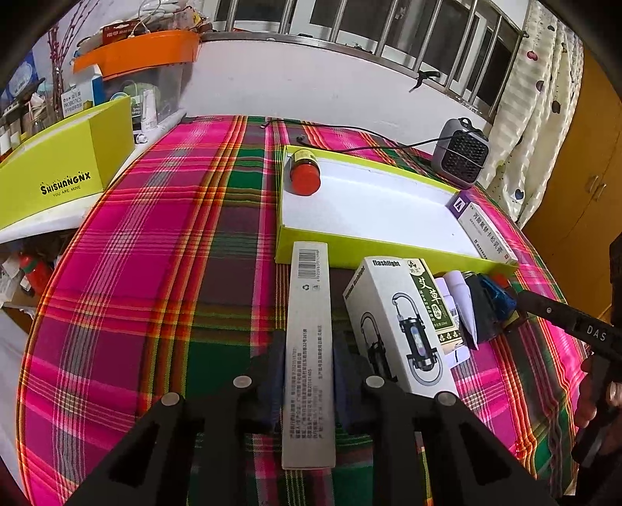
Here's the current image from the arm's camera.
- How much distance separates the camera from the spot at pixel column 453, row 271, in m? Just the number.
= 0.181
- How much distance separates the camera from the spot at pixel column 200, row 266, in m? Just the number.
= 0.160
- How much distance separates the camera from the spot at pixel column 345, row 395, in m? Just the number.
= 0.075
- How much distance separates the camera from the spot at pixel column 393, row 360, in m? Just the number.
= 0.103
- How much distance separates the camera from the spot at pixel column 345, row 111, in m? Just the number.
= 0.579
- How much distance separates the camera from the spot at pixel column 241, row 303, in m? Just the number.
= 0.149
